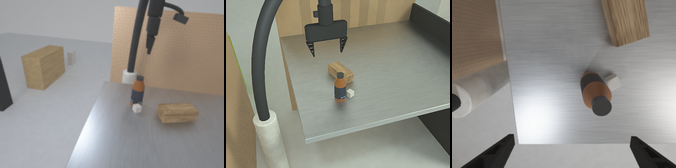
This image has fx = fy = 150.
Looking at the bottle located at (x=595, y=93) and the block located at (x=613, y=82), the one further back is the block.
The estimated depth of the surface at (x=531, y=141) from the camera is 16.2 inches.
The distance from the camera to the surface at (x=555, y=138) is 15.9 inches.
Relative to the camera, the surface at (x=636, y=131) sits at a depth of 15.3 inches.
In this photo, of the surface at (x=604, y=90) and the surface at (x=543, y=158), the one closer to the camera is the surface at (x=604, y=90).
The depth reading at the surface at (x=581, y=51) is 13.1 inches.
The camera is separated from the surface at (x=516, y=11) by 12.3 inches.
